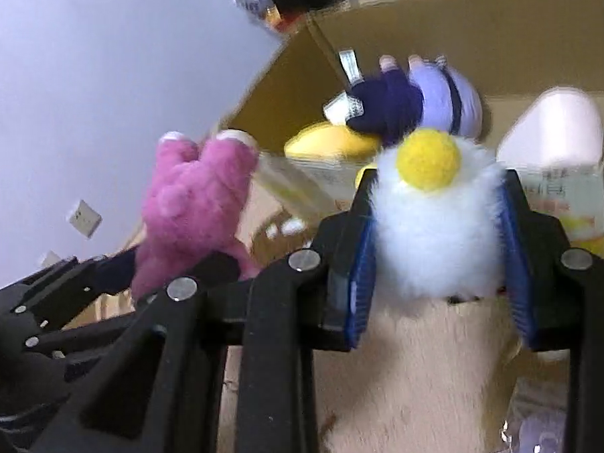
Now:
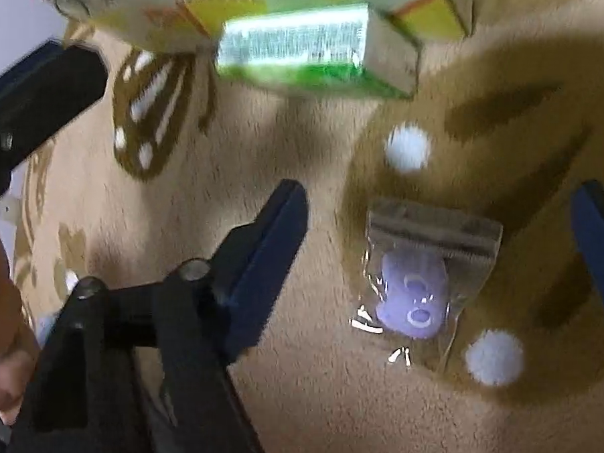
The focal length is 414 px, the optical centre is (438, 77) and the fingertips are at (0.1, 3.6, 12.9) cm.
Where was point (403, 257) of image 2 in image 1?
[543, 420]
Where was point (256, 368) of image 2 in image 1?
out of view
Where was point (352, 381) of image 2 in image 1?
out of view
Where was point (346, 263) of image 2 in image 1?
[485, 423]
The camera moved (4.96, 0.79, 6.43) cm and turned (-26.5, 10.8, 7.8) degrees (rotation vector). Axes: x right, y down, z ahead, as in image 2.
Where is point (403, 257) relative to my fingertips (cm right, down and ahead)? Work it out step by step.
In image 1: (543, 420)
Lens distortion: too large to triangulate
Estimated depth ≈ 16.4 cm
Right of the camera ≈ -1.5 cm
Down from the camera ≈ 7.7 cm
Offset = (right, down, depth) − fingertips = (-1.5, 7.7, 16.4) − (0.1, 3.6, 12.9) = (-1.6, 4.1, 3.5) cm
Between the fingers? no
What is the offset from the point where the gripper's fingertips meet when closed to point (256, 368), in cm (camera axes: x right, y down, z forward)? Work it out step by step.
In image 1: out of view, so can't triangulate
Estimated depth ≈ 16.7 cm
Right of the camera ≈ -9.8 cm
Down from the camera ≈ 15.8 cm
Offset = (right, down, depth) − fingertips = (-9.8, 15.8, 16.7) − (0.1, 3.6, 12.9) = (-9.9, 12.2, 3.8) cm
Between the fingers? no
